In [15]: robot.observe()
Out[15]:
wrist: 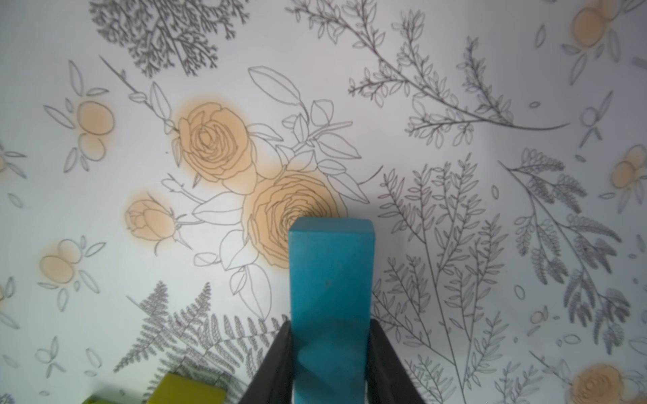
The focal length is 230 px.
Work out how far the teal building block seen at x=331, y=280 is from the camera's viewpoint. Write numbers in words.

Seventy-seven millimetres

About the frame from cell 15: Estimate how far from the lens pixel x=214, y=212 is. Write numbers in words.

Ninety-one millimetres

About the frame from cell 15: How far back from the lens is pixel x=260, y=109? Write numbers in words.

Eighty-five millimetres

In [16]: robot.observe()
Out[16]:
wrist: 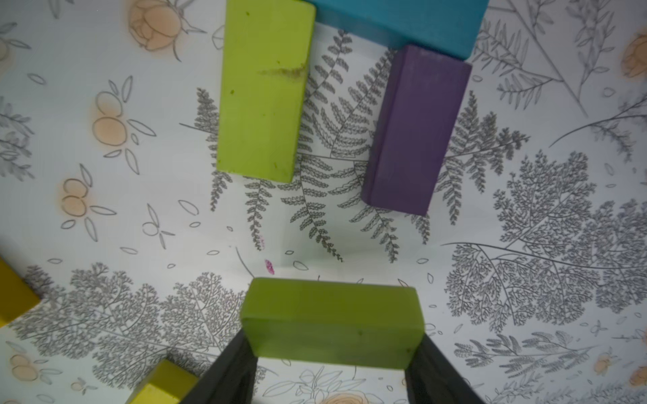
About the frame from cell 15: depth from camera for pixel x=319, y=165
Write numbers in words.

Eighty-nine millimetres

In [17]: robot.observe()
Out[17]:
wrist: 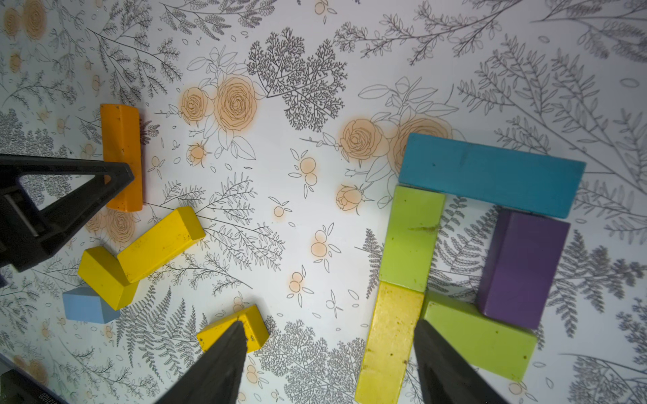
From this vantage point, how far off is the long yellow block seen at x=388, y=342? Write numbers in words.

One hundred fifty-three millimetres

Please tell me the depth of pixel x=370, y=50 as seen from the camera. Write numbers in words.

One hundred fifty-three millimetres

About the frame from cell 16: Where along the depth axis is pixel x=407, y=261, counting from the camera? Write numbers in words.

One hundred twenty-five millimetres

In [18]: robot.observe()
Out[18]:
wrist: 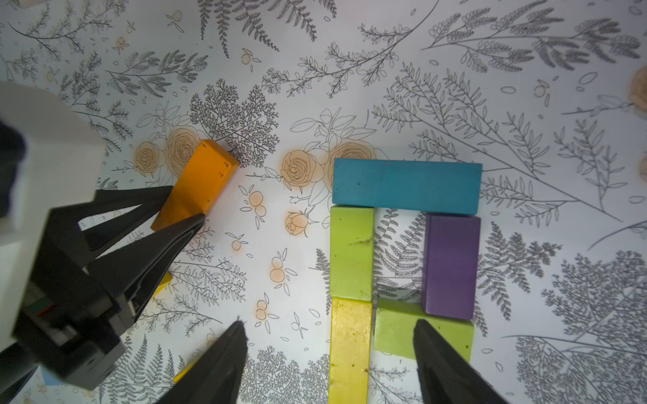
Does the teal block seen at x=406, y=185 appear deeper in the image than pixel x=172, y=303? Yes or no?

No

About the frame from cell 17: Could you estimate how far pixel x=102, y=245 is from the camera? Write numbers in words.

Two hundred forty-two millimetres

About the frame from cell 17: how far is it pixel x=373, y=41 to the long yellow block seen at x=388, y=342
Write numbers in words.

One hundred eighty-nine millimetres

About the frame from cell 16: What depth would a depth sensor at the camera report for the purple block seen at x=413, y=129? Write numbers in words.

Ninety-two millimetres

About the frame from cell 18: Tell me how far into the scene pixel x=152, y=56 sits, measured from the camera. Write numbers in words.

One hundred ninety-eight millimetres

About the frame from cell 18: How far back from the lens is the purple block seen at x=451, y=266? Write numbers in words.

One hundred forty-one millimetres

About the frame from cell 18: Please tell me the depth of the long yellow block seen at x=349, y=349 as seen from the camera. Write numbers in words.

One hundred sixty-one millimetres

